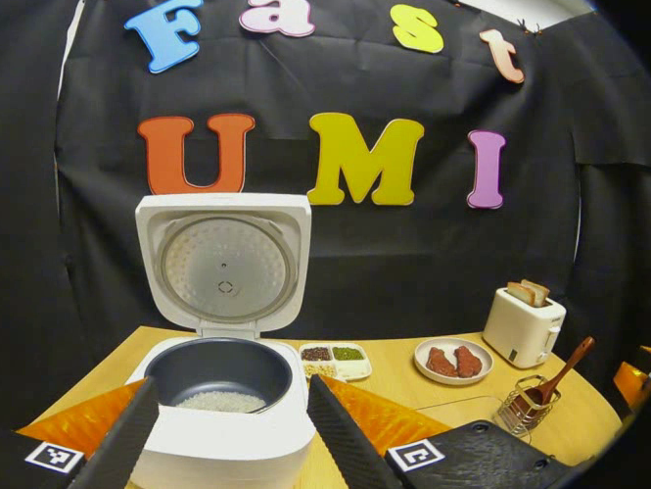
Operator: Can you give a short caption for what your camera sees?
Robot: Open rice cooker on a table
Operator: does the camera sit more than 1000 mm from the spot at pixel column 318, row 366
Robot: no
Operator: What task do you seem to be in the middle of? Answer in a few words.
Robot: Preparing or cooking rice
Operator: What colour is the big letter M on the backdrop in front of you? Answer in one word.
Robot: Yellow
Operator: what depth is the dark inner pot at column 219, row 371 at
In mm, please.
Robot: 422 mm
